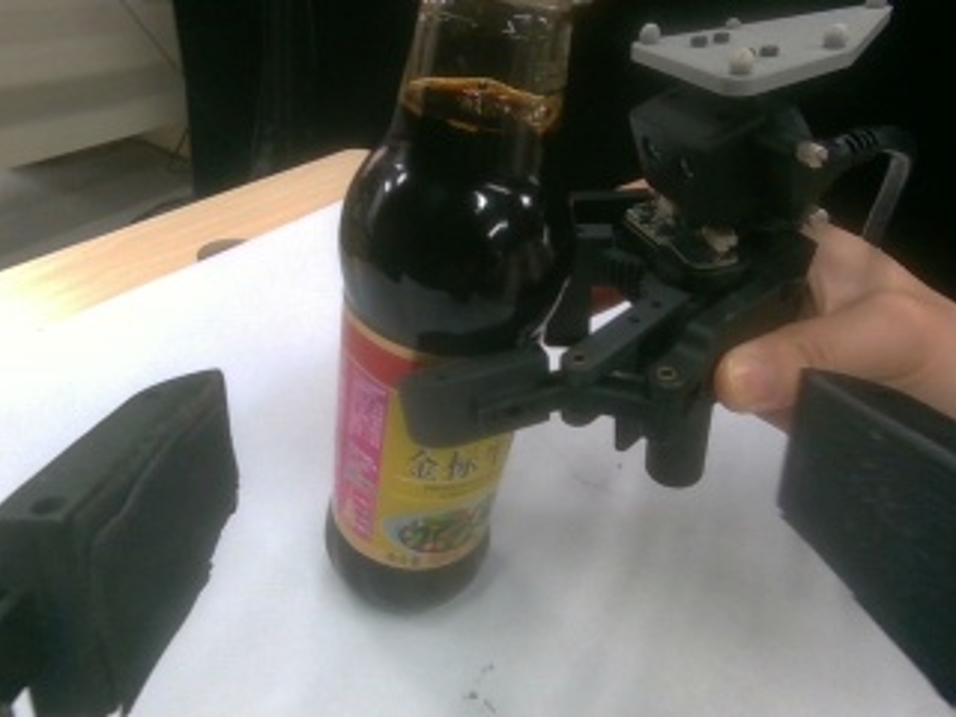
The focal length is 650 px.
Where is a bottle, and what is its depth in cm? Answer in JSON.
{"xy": [458, 258], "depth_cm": 15.6}
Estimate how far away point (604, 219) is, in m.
0.221
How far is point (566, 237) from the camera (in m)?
0.167
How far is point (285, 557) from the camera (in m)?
0.268
